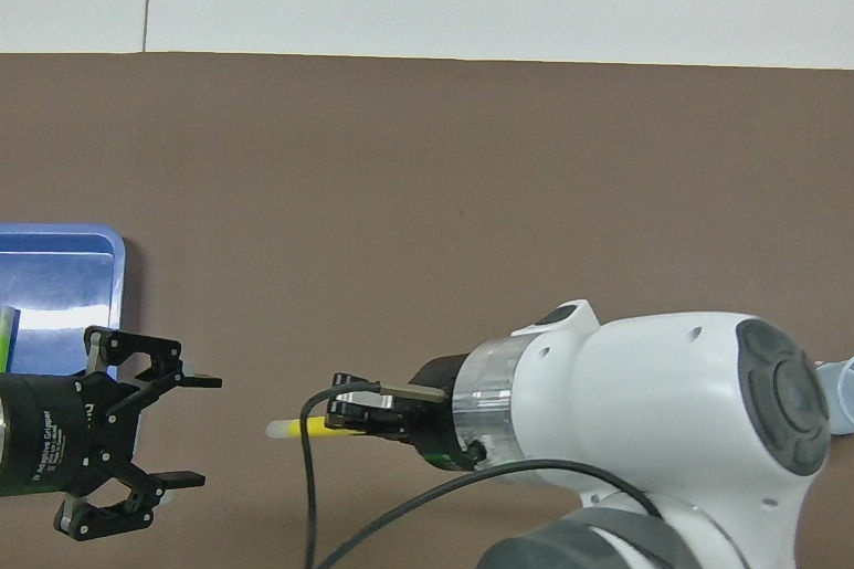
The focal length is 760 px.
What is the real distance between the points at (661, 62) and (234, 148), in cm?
53.4
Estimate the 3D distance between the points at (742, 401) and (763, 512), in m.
0.059
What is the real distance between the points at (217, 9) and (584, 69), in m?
0.461
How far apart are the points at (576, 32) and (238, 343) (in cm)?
56.0
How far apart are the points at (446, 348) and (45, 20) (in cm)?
64.4
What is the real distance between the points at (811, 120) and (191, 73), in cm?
76.2
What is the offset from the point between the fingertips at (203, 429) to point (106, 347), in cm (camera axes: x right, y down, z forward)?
-3.3, -6.3, -9.2
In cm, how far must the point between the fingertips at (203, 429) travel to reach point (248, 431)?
27.5
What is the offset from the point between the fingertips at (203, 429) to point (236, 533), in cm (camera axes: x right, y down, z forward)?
-4.9, 14.2, 25.6
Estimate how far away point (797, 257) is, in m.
0.899
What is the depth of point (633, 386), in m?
0.343
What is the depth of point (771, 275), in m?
0.901
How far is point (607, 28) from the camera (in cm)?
94.1
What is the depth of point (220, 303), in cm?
88.6
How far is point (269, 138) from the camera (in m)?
0.924
